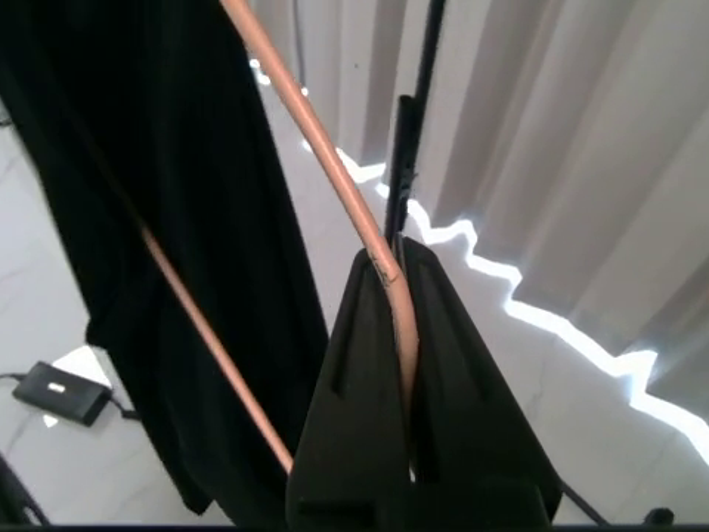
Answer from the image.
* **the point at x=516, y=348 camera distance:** 1.293 meters.
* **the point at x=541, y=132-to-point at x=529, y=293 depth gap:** 0.218 meters.
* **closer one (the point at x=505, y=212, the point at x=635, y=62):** The point at x=635, y=62.
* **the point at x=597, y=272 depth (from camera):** 1.162 meters.
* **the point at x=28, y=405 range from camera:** 1.136 meters.
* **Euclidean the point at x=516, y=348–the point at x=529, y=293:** 0.158 meters.
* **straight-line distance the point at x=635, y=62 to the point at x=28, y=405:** 1.513 meters.
